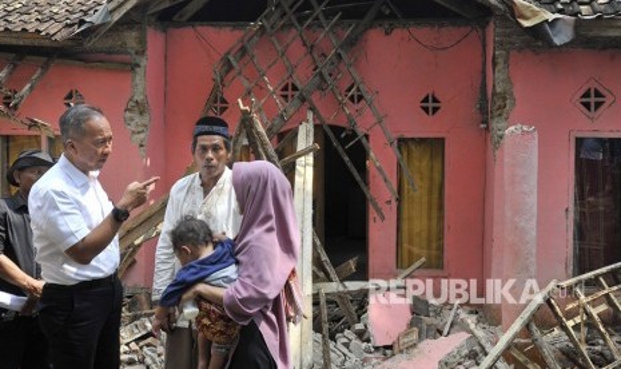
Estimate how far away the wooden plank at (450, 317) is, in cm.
768.8
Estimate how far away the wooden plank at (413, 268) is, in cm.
812.5
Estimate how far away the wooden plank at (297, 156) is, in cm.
612.1
